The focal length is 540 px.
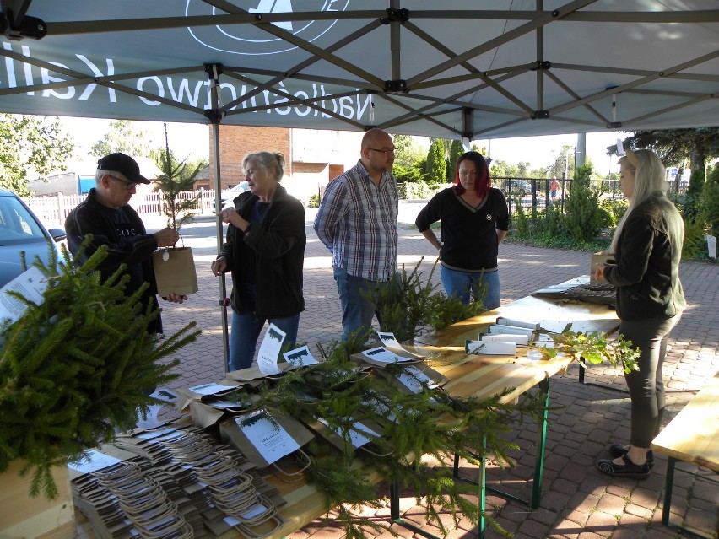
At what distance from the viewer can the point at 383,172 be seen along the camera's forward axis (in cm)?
374

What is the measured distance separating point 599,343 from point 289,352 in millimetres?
1550

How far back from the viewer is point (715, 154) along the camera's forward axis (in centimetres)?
1827

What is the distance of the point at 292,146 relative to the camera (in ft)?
118

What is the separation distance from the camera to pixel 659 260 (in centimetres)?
280

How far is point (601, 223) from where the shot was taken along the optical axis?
46.3ft

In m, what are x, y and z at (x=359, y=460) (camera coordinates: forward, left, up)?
(1.68, 0.00, -0.60)

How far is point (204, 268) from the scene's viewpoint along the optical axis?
11695 millimetres

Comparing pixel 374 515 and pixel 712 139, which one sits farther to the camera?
pixel 712 139

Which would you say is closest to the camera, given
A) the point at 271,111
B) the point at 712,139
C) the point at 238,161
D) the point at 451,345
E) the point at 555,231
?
the point at 451,345

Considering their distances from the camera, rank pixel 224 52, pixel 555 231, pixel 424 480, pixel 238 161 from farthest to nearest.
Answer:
1. pixel 238 161
2. pixel 555 231
3. pixel 224 52
4. pixel 424 480

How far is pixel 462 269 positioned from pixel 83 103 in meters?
2.87

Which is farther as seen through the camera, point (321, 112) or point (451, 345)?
point (321, 112)

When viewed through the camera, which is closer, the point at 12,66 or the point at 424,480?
the point at 424,480

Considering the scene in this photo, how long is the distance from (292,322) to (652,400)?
2.13 metres

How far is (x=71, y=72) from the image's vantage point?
3289 mm

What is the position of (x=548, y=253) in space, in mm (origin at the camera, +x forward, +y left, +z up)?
(13453, -4740, 401)

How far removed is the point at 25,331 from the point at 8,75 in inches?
102

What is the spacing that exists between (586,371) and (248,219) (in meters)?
3.59

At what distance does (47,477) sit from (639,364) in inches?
111

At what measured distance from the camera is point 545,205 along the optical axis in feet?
56.3

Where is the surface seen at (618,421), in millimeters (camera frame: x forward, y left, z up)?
(4055, -1950, -1145)

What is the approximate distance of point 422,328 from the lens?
3.15 m
